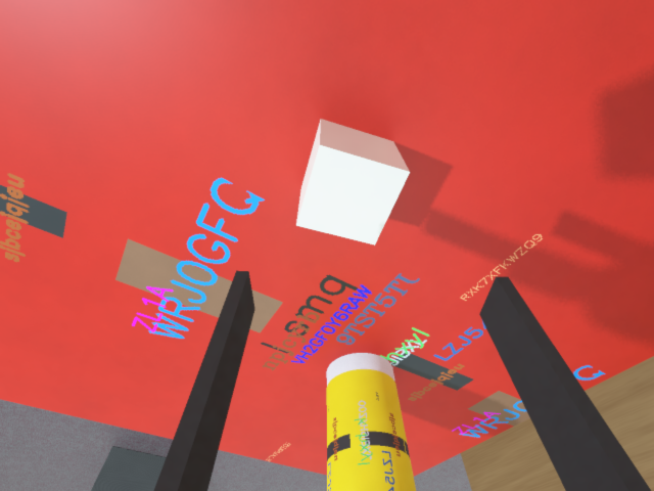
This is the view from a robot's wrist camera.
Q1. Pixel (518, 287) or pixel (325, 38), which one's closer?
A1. pixel (325, 38)

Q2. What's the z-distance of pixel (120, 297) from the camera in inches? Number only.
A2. 9

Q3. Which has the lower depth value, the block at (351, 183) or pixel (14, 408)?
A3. block at (351, 183)

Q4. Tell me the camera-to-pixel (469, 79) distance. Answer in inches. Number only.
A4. 6

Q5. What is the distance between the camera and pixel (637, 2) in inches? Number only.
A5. 5

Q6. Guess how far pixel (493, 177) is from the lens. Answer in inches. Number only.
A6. 7

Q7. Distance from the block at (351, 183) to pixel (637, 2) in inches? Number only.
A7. 5

